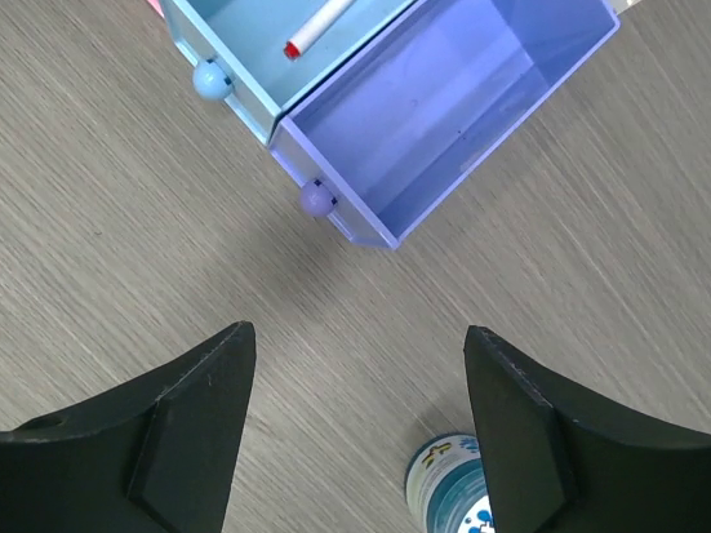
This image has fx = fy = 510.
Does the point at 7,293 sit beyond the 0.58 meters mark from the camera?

No.

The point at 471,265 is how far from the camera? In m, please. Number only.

0.314

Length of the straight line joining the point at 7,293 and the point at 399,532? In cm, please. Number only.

26.1

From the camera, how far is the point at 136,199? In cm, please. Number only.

27.2

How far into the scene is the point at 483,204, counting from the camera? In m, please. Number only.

0.314

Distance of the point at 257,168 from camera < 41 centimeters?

Yes.

